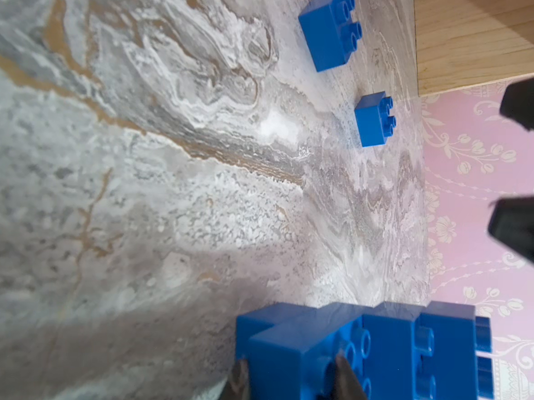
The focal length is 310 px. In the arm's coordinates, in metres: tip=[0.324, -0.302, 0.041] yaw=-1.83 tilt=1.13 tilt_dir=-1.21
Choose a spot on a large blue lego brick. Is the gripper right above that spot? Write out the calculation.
Large blue lego brick: at (291, 352)
Going straight down, the gripper lands at: (222, 352)
Offset right in the picture ≈ -0.010 m (measured in the arm's xy plane; from this camera angle, the point appears right of the landing spot)
Offset up in the picture ≈ 0.010 m
Picture right, in the arm's axes = (cos(yaw), sin(yaw)) = (cos(-1.83), sin(-1.83)) = (-0.256, -0.967)
Picture up, in the arm's axes = (-sin(yaw), cos(yaw)) = (0.967, -0.256)
Move = offset right × picture right + offset up × picture up = -0.010 × (-0.256, -0.967) + 0.010 × (0.967, -0.256) = (0.012, 0.007) m
New position = tip + move = (0.324, -0.302) + (0.012, 0.007) = (0.336, -0.295) m
Length of the move = √(0.012² + 0.007²) = 0.014 m
Lined up (within 0.02 m)? 0.014 < 0.02, so yes
